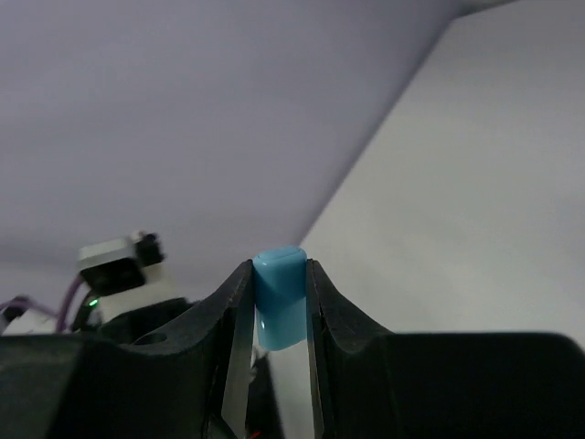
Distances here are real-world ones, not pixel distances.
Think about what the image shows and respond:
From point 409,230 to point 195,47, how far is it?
19.29 inches

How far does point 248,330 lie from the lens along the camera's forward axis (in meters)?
0.119

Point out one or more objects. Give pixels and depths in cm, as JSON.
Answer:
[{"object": "small blue cap", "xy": [281, 297], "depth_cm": 13.4}]

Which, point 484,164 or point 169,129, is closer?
point 484,164

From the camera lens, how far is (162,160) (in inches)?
27.44

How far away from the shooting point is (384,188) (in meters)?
0.579

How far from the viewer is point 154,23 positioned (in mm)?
617

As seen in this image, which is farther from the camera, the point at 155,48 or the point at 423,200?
the point at 155,48

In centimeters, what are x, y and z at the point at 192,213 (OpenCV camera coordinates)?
(-20.9, -1.8, 74.4)

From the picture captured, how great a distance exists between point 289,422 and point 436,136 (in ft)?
1.480

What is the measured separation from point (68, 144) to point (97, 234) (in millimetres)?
178

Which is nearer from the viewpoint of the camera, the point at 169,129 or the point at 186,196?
the point at 169,129

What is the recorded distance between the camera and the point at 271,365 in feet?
1.965

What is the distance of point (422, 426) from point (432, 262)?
411 mm

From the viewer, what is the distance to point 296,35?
662 millimetres

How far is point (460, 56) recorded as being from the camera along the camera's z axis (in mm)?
584

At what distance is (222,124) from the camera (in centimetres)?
69.4

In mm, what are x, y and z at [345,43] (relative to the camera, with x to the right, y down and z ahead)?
(98, -338, 680)
